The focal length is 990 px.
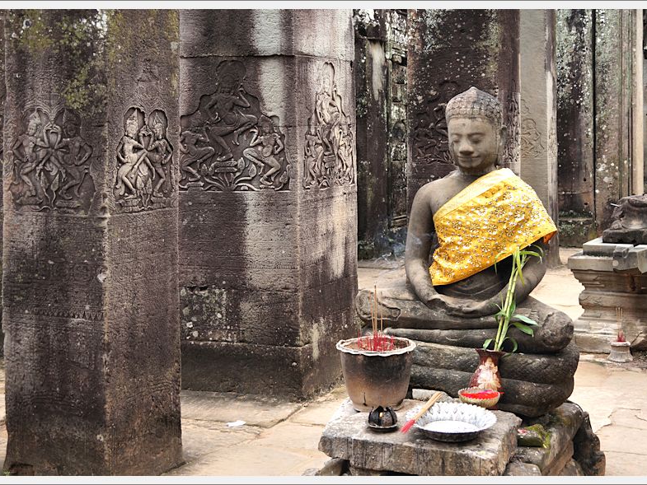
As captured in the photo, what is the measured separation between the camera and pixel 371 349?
454 cm

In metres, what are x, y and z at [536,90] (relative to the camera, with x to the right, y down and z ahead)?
(2.71, -1.93, 12.61)

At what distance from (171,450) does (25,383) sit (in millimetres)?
857

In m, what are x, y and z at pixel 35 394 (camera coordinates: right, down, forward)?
(-1.46, 0.77, 5.01)

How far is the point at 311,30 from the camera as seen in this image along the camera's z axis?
22.1ft

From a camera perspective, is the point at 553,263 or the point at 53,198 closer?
the point at 53,198

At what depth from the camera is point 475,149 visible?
5080 mm

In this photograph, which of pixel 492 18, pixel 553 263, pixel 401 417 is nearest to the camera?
pixel 401 417

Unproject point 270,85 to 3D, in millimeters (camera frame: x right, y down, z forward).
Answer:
(-355, -1059, 6666)

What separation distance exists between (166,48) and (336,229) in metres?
2.52

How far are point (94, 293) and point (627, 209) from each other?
5.35 m

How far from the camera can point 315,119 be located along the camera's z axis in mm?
6828

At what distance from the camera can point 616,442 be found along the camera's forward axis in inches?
226

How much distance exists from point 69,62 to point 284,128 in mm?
2170

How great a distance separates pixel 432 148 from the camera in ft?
26.2

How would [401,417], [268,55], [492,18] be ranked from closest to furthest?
[401,417] → [268,55] → [492,18]

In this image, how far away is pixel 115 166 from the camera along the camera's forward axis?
15.8 feet

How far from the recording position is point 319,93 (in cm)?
687

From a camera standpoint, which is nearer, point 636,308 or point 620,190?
point 636,308

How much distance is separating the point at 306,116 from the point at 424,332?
86.0 inches

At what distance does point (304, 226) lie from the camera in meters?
6.75

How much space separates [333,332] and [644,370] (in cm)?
241
